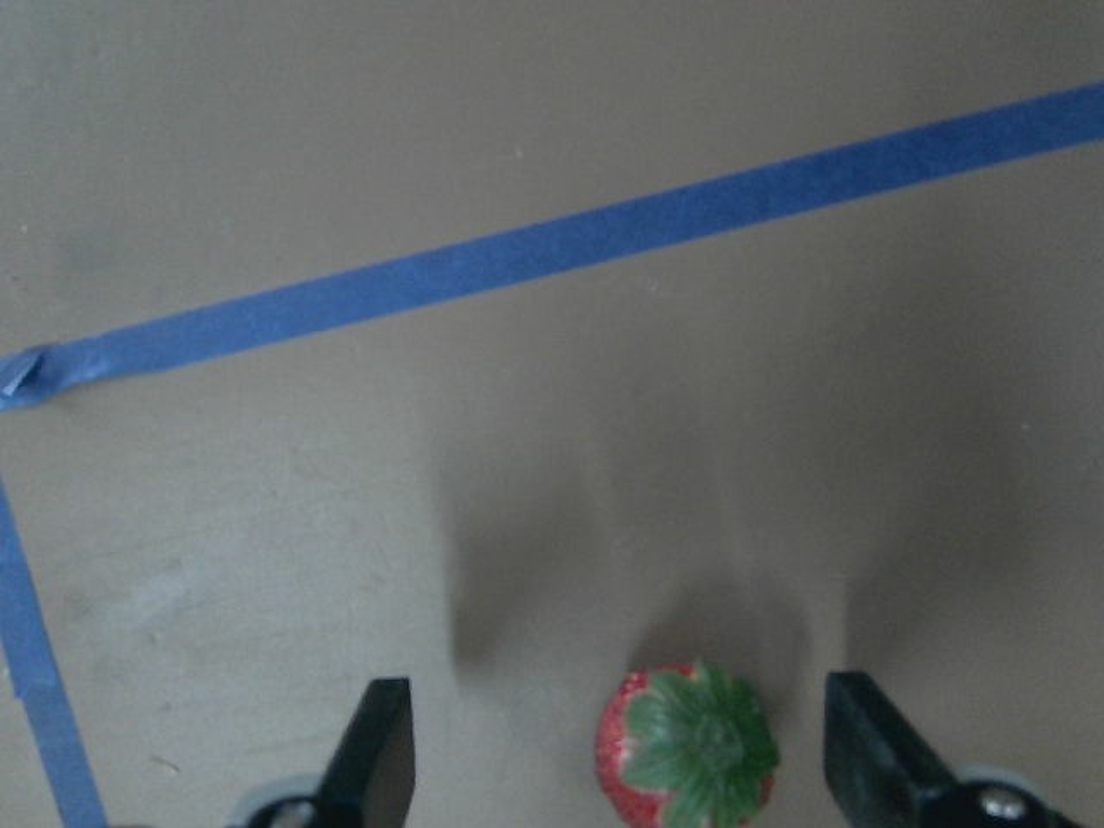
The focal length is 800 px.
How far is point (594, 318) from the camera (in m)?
0.154
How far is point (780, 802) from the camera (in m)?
0.164
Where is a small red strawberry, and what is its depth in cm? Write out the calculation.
Position in the image: (683, 749)
Edges: (595, 744), (775, 744)
Apparent size = 775 - 595 = 180 px
True size: about 3.2 cm
Distance = focal length * true size / apparent size = 800 * 3.2 / 180 = 14.2 cm
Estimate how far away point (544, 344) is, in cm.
15.5
